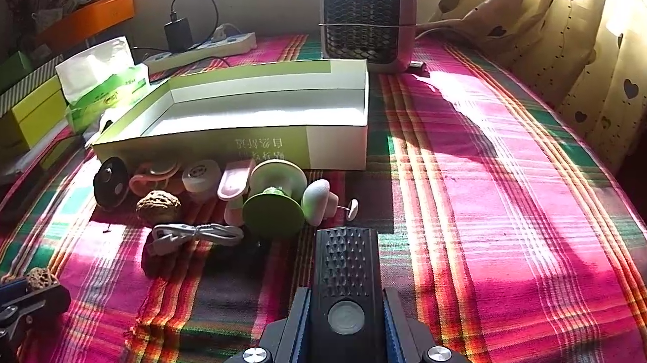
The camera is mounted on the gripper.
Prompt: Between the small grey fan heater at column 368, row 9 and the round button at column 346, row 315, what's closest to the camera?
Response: The round button is in front.

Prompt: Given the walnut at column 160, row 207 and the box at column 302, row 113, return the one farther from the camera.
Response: It's the box.

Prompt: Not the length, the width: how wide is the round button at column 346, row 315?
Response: Somewhere near 0.5 in.

